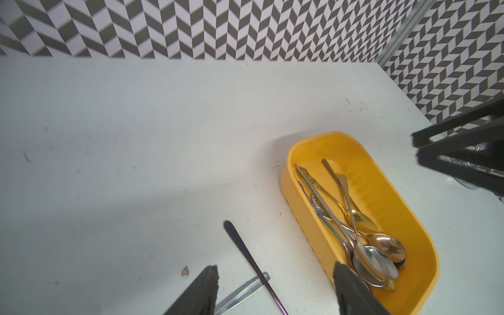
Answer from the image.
Prompt: Does the hand's line of travel pass the dark purple spoon at (253, 262) at a distance of 5 centimetres or less? (Y/N)
Response: N.

Prompt: Suppose you drive the end effector forward by 4 centimetres. Would you still come up short of the dark purple spoon at (253, 262)? (Y/N)
Response: Y.

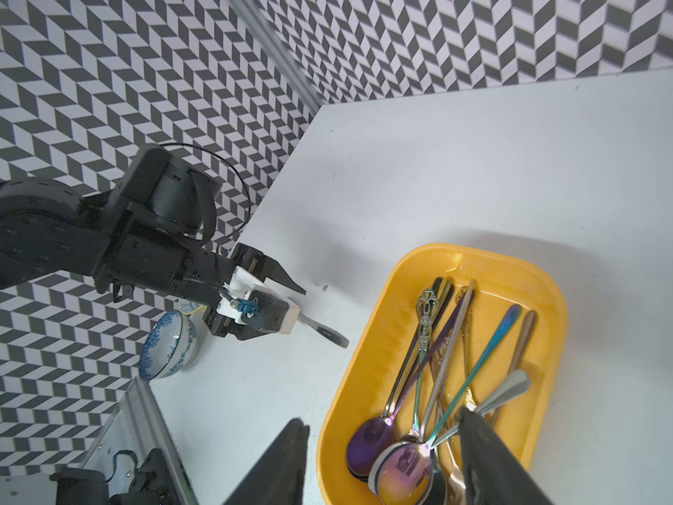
Prompt: Suppose you drive the end effector forward by 10 centimetres. Would you still come up short of the storage box at (382, 323)? (Y/N)
Response: Y.

